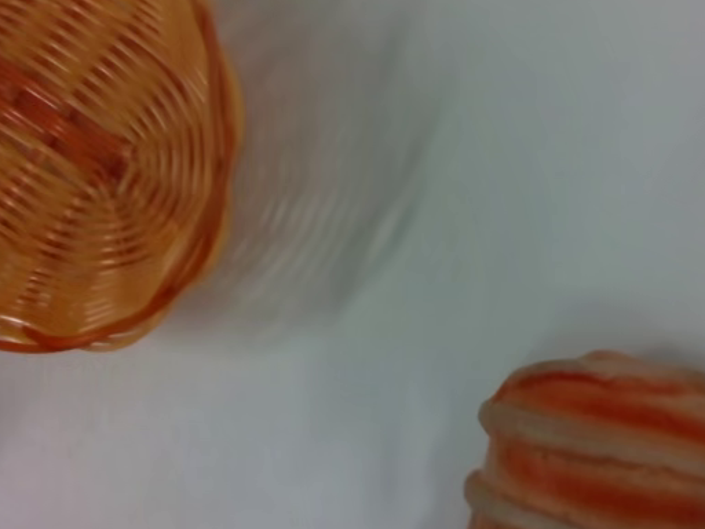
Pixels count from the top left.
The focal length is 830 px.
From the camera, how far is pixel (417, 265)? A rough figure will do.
24 centimetres.
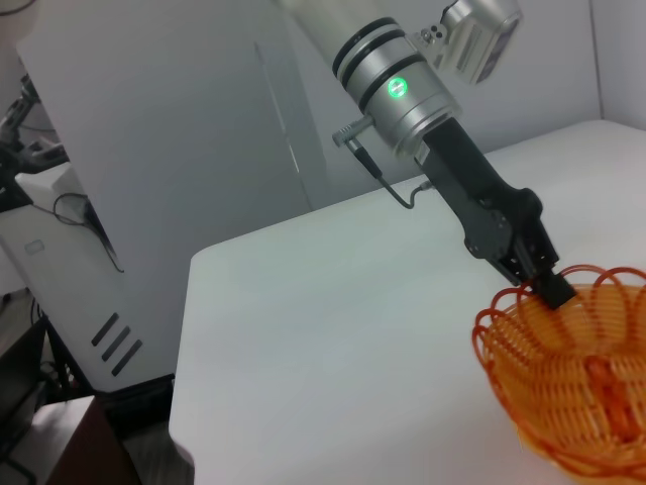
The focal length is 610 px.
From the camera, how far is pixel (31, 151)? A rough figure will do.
151 centimetres.
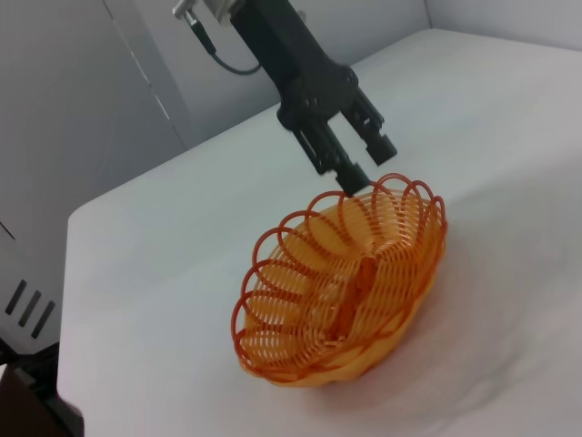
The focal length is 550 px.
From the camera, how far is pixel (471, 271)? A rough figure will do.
38 centimetres.
